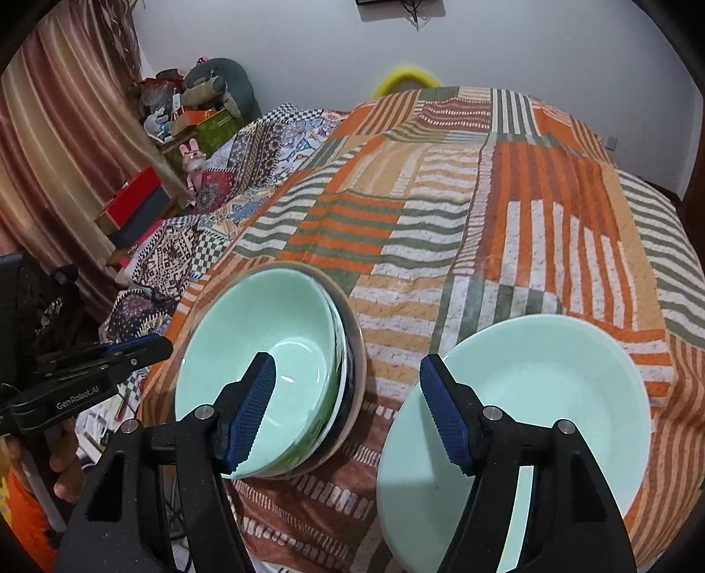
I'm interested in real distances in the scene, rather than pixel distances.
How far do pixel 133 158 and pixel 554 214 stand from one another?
73.92 inches

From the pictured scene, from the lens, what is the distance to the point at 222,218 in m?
0.62

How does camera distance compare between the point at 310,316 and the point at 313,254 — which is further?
the point at 313,254

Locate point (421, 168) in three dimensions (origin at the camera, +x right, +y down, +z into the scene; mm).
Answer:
(99, -161, 316)

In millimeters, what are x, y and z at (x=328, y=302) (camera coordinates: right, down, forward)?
(-10, 6, 162)

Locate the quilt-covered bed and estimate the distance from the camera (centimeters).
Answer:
(507, 229), 20.2 centimeters

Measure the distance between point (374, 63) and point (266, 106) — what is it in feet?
2.36

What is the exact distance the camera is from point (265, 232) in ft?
1.15

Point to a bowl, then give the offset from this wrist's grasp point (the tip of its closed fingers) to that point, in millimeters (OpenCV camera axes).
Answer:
(250, 323), offset (-76, -12, 77)

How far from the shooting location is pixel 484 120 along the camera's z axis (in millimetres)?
435

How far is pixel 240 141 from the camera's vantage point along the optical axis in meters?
0.79

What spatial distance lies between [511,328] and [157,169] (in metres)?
1.82

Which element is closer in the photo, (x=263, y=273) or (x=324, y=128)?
(x=263, y=273)

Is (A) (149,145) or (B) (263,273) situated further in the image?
(A) (149,145)

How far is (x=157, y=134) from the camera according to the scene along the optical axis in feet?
3.85

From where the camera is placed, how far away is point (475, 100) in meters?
0.49

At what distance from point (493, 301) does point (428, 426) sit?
0.10m

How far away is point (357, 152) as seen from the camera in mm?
397

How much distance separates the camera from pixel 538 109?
1.356 feet

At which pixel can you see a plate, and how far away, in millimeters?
(551, 397), 128 millimeters
